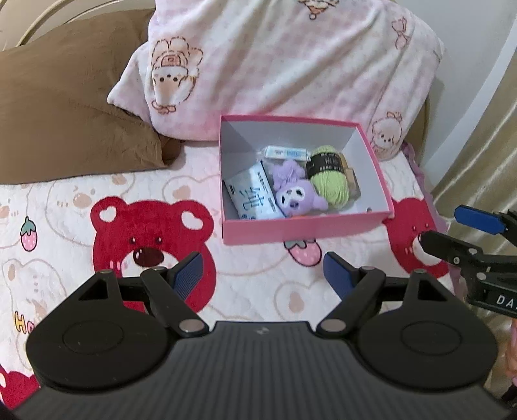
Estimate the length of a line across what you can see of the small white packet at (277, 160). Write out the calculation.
Actual size ≈ 8.1 cm
Endpoints: (263, 168), (302, 148)
Apparent size = √((302 − 263)² + (168 − 148)²) = 44 px
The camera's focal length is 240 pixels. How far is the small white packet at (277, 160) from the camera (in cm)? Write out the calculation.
Depth = focal length × actual size / apparent size = 240 × 8.1 / 44 = 44.2 cm
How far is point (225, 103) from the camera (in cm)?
41.0
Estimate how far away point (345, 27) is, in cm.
33.8
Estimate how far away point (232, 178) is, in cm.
44.4
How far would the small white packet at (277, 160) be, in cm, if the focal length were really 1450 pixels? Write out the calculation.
Depth = focal length × actual size / apparent size = 1450 × 8.1 / 44 = 266.9 cm
